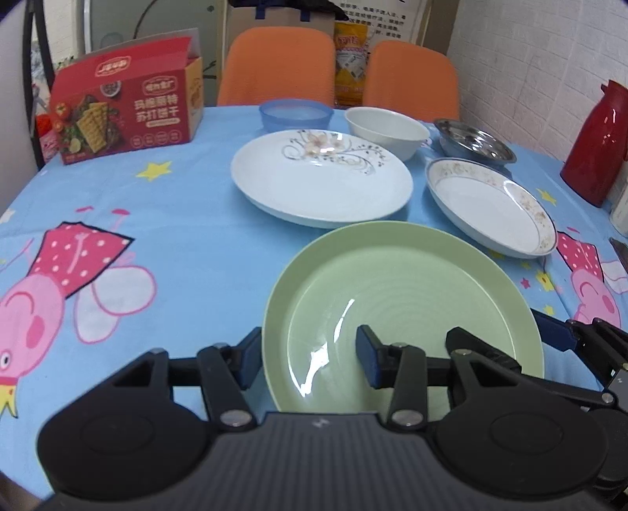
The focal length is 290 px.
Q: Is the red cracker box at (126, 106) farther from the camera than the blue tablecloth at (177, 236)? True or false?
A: True.
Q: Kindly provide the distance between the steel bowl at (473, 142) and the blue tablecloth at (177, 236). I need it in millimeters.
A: They're about 449 millimeters apart.
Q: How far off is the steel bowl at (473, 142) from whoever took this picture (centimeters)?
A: That's 40.9 centimeters.
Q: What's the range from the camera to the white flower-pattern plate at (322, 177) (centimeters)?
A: Its depth is about 30.6 centimeters.
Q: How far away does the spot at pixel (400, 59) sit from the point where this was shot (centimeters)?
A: Close to 77.4 centimeters.
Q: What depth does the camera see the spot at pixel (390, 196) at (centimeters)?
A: Somewhere near 27.4 centimeters.
